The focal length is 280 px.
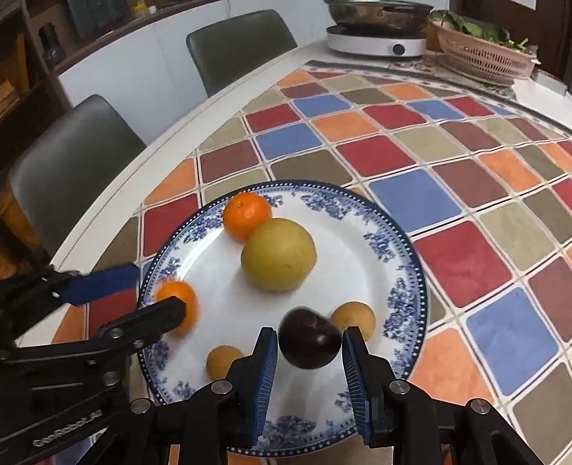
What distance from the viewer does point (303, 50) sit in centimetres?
63.2

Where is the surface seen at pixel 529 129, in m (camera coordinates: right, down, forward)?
(0.384, -0.183, 0.293)

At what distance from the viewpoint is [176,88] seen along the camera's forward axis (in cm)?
89.1

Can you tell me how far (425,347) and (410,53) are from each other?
59.9cm

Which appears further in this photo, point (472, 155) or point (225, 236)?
point (472, 155)

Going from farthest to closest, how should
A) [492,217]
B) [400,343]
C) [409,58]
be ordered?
[409,58] → [492,217] → [400,343]

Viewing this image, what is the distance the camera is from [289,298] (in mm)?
190

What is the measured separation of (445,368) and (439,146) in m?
0.25

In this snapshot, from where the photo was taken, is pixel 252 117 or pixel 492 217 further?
pixel 252 117

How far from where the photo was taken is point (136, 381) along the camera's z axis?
170 millimetres

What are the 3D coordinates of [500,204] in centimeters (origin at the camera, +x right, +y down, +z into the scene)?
(20.8, -3.4, 21.1)

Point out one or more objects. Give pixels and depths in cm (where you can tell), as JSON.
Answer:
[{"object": "blue-and-white plate", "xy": [410, 275], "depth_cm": 17.2}, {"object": "blurred orange", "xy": [170, 289]}, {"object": "dark plum", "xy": [310, 342], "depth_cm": 11.0}, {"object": "big yellow round fruit", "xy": [278, 254], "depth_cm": 16.9}]

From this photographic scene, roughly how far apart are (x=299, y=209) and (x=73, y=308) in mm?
261

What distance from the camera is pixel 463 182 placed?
23.5 cm

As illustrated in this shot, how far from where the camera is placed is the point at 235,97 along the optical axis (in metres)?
0.46

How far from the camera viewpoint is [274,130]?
1.140 feet

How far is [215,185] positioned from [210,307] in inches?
5.78

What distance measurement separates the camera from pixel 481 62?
1.216 feet
